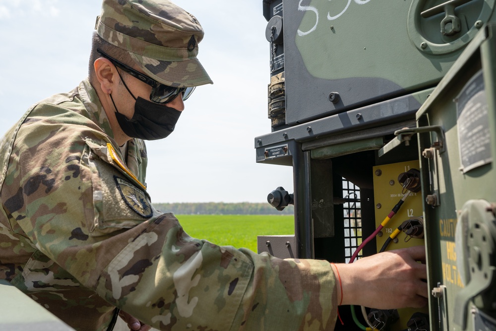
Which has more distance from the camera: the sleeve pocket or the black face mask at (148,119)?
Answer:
black face mask
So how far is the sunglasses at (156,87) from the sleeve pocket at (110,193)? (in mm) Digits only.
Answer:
308
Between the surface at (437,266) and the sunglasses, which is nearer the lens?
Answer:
surface at (437,266)
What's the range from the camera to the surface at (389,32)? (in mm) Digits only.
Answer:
997
